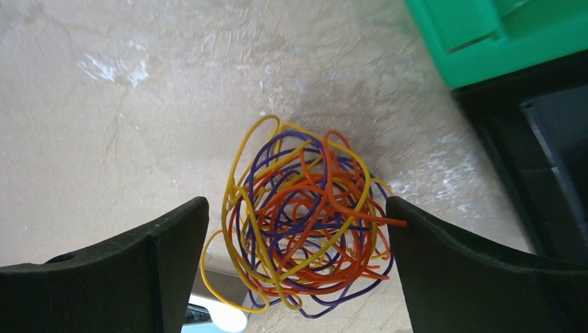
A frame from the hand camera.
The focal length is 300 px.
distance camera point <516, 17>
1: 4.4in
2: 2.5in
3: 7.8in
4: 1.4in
1
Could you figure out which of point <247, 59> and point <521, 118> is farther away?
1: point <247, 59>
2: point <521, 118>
1
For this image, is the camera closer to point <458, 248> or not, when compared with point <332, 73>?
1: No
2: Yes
2
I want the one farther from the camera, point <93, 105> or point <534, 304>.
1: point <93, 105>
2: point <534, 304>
1
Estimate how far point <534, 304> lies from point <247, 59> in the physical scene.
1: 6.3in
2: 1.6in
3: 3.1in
1
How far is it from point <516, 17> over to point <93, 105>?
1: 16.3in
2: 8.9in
2
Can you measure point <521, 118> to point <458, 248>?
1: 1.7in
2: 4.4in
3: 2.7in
3
